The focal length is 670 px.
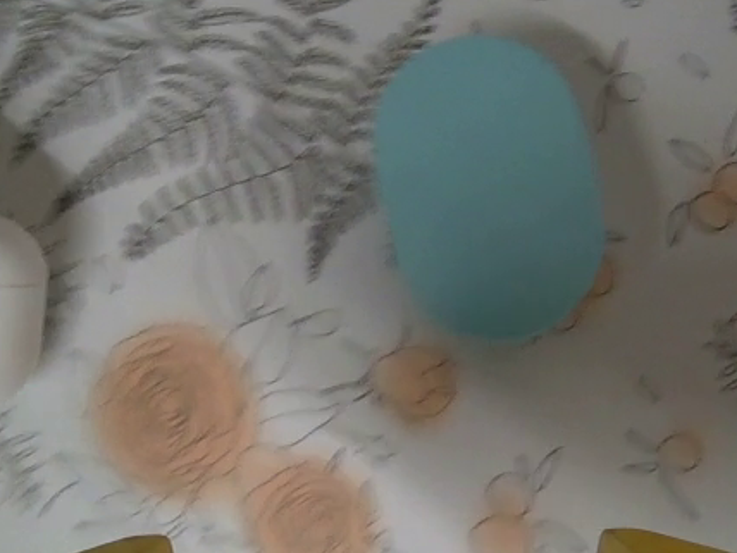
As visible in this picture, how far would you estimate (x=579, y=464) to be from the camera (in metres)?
0.142

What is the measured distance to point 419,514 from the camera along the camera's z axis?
0.146 m

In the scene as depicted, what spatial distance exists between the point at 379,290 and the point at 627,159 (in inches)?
2.43

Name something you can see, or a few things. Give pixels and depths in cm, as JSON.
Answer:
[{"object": "charging case", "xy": [486, 188], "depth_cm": 12.6}]

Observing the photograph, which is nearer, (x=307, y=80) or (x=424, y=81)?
(x=424, y=81)

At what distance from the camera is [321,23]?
0.529ft

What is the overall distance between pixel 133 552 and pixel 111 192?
104mm

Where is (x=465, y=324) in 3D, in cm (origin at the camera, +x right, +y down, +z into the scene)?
(1.8, 0.9, 12.7)

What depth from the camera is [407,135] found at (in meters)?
0.130

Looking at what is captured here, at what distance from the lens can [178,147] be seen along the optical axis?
16.3 centimetres

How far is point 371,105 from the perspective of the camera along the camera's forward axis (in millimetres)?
157

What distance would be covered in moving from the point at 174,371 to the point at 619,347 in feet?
0.330

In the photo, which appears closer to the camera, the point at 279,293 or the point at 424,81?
the point at 424,81

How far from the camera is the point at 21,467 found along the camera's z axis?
0.527 ft

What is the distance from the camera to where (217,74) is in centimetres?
16.4

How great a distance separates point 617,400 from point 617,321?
0.017 metres

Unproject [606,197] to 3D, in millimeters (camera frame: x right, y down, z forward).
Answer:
(52, -17, 147)
